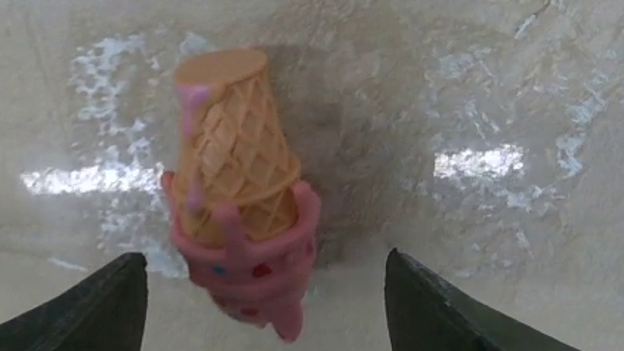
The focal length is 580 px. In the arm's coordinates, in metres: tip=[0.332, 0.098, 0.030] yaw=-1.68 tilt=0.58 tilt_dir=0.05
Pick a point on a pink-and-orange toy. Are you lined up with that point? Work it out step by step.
Pink-and-orange toy: pixel (246, 212)
Going straight down, the gripper lands at: (263, 265)
Offset right in the picture ≈ -0.002 m
Offset up in the picture ≈ 0.020 m
Picture right, in the arm's axes = (cos(yaw), sin(yaw)) = (cos(-1.68), sin(-1.68)) = (-0.109, -0.994)
Picture up, in the arm's axes = (-sin(yaw), cos(yaw)) = (0.994, -0.109)
Move = offset right · picture right + offset up · picture up = -0.002 · (-0.109, -0.994) + 0.020 · (0.994, -0.109) = (0.020, 0.000) m
Goal = tip + move = (0.332, 0.098) + (0.020, 0.000) = (0.352, 0.098) m
Distance to move = √(0.020² + 0.000²) = 0.02000 m
Lined up (within 0.02 m)? 0.02000 ≥ 0.02, so no
